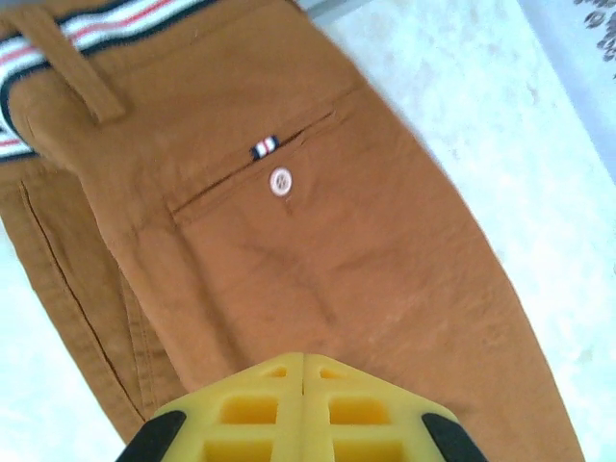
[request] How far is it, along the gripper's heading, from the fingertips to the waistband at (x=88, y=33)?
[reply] about 17.6 cm
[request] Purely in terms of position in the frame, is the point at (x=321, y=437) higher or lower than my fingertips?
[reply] lower
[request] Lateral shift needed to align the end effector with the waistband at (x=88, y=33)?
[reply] left by 12.6 cm
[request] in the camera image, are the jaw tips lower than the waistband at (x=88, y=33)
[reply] yes
